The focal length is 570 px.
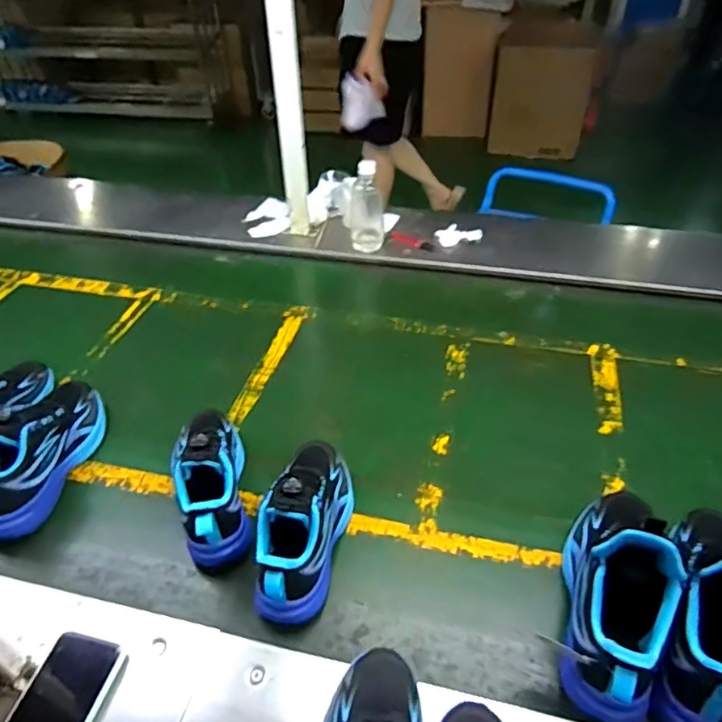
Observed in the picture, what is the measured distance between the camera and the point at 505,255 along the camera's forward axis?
45.46 inches

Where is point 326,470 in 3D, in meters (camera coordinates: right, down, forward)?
(-0.043, 0.135, 0.690)

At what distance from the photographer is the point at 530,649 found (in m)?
0.574

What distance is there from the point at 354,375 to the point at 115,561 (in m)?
0.433

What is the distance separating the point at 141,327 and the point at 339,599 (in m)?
0.642

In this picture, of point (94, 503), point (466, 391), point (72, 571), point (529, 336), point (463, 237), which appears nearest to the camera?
point (72, 571)

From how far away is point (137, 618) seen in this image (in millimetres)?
588

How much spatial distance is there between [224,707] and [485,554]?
12.79 inches

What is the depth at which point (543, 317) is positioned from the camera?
1.007 metres

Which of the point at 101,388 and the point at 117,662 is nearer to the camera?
the point at 117,662

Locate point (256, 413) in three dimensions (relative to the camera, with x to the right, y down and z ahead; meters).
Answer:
(-0.157, 0.080, 0.849)

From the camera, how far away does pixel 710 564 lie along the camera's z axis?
0.509 meters

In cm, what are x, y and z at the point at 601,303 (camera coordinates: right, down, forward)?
(44.8, -10.6, 106.8)

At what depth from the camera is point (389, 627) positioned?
591 millimetres

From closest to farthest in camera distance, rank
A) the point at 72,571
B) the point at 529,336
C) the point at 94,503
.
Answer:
1. the point at 72,571
2. the point at 94,503
3. the point at 529,336

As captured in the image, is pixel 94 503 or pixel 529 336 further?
pixel 529 336

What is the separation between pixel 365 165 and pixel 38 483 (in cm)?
78.0

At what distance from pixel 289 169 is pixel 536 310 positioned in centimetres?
55.8

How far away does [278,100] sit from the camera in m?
1.059

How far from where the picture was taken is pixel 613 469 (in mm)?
747

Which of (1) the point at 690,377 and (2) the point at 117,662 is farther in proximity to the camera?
(1) the point at 690,377

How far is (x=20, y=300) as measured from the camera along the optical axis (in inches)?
42.78

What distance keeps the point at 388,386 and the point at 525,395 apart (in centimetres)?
20.9
